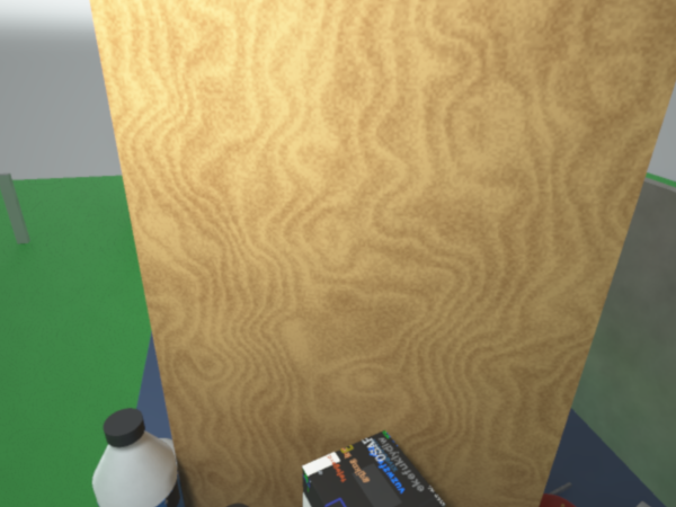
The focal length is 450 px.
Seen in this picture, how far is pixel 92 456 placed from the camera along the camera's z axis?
5.060 feet

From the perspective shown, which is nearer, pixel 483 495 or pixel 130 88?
pixel 130 88

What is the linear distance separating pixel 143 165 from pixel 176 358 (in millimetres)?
160

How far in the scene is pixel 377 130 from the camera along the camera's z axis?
261 mm

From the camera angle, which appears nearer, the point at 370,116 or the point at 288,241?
the point at 370,116

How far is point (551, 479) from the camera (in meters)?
0.541

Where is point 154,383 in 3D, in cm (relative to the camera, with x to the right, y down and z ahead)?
(-27.1, 19.2, 67.6)

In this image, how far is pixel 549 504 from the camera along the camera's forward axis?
44.4 cm

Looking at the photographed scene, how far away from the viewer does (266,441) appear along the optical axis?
391 mm

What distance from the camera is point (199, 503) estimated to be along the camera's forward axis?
1.467ft

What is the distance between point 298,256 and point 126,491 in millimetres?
248

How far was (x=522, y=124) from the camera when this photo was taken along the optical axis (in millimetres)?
245

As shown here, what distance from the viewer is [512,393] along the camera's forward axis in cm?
32.0

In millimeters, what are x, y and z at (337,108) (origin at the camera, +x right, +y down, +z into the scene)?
(0, -83, 261)

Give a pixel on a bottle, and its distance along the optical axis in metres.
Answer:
[136,474], 0.374 metres

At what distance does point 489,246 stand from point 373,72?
0.404ft

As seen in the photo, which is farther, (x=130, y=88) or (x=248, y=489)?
(x=248, y=489)

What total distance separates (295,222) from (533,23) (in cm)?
17.2
